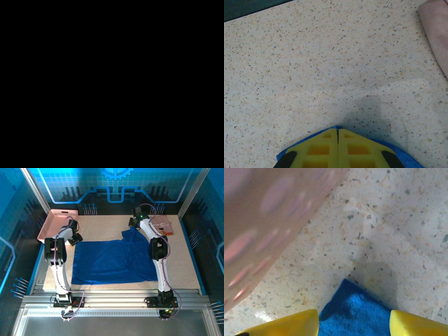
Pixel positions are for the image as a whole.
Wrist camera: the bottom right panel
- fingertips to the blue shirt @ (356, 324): 0.012 m.
